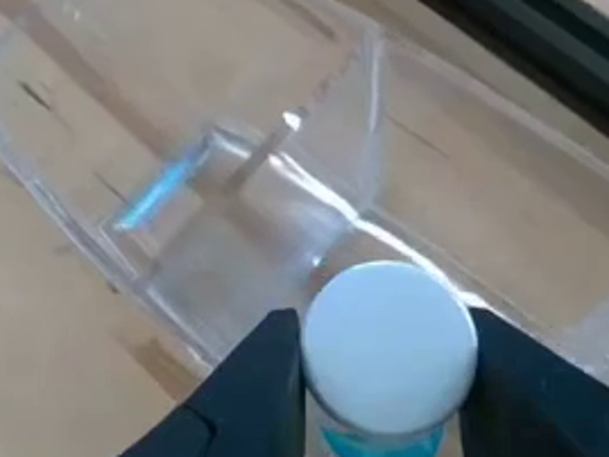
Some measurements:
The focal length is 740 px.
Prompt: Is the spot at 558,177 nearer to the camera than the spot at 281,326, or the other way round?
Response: The spot at 281,326.

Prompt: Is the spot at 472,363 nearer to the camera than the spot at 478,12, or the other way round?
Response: The spot at 472,363.

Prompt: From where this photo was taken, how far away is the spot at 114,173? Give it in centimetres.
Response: 21 centimetres.

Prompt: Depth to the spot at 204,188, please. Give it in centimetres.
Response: 21 centimetres.

